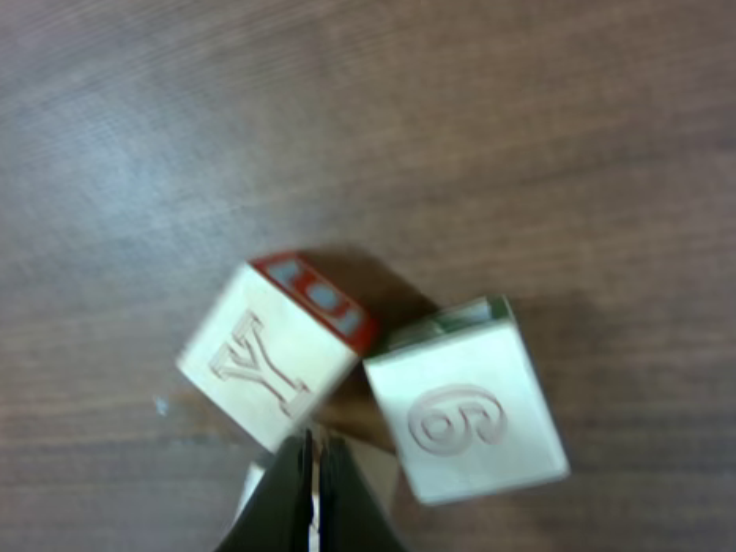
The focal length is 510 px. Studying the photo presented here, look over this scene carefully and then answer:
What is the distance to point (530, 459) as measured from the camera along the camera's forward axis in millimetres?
98

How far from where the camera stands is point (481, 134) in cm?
12.0

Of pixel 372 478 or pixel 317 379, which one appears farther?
pixel 372 478

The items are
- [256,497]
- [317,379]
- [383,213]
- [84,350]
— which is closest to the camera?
[256,497]

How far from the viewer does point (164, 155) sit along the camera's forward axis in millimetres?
136

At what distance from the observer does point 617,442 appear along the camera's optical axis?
123 mm

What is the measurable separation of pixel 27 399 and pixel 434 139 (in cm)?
15.1

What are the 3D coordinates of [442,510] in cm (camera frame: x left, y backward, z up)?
(-1.9, -13.4, -6.0)

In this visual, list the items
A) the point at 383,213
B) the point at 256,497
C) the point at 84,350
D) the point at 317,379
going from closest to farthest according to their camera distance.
the point at 256,497 → the point at 317,379 → the point at 383,213 → the point at 84,350

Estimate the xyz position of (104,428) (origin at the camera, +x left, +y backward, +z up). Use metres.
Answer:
(0.083, -0.152, -0.048)

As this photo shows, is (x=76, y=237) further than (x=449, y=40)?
Yes

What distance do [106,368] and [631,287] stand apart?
0.143m

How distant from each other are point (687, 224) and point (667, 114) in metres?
0.024

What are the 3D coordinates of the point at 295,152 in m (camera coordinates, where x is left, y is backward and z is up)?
(0.019, -0.129, 0.031)

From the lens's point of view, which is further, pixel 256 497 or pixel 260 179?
pixel 260 179

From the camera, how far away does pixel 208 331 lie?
0.352 feet

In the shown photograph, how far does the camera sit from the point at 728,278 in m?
0.115

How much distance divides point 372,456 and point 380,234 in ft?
0.192

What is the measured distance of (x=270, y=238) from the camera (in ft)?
0.438

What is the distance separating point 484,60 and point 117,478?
0.519 ft

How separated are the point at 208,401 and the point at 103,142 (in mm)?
81

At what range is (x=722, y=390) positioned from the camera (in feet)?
0.386

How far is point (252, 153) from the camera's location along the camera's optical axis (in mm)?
131
